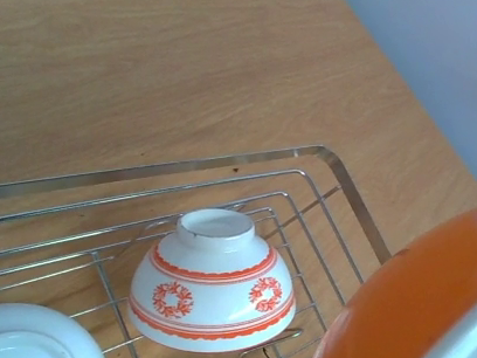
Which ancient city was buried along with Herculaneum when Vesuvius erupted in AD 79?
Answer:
Pompeii
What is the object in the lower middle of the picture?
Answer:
It is an upside-down white bowl with a red-orange pattern.
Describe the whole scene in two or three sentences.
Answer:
A white bowl with red-orange decoration sits upside down on a metal wire rack, with part of another white dish at the lower left. The rack rests on a surface with a wood-grain look. A blurry orange and white object, probably part of the gripper, fills the lower right corner.
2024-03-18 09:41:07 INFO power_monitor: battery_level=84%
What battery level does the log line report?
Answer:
84%
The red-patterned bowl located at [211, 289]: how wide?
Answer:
10.1 cm
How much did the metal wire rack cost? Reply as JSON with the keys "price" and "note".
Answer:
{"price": null, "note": "The price can't be told from the photo."}
